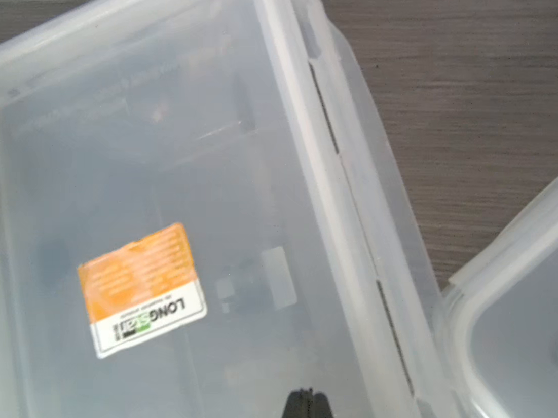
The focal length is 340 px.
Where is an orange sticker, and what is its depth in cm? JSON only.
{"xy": [141, 285], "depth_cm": 13.5}
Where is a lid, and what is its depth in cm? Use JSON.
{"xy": [151, 156], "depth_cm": 14.3}
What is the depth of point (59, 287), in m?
0.13
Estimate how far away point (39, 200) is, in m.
0.14
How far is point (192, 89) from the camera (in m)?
0.14
